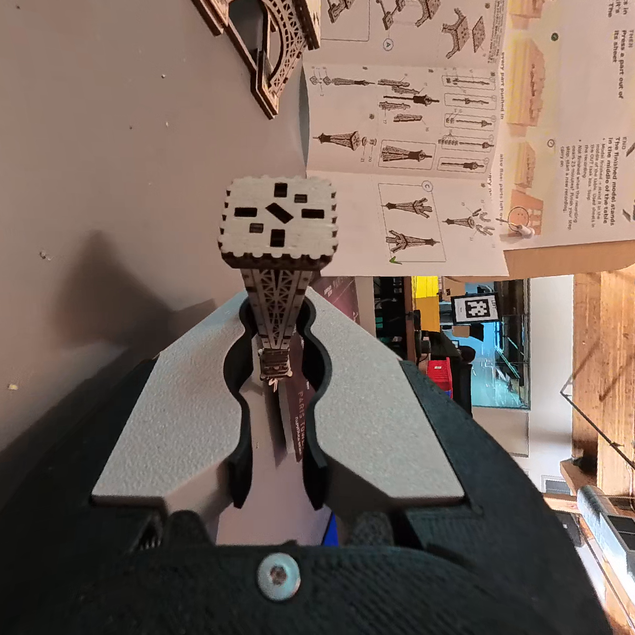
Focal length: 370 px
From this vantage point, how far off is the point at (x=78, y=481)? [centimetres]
6 cm.

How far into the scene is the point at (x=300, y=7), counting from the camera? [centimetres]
17 cm.

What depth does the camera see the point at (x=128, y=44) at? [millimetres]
111 mm.

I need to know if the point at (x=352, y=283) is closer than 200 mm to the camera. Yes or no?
No.

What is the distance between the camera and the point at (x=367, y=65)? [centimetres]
29 cm.

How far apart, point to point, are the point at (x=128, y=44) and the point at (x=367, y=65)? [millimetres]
232 mm.

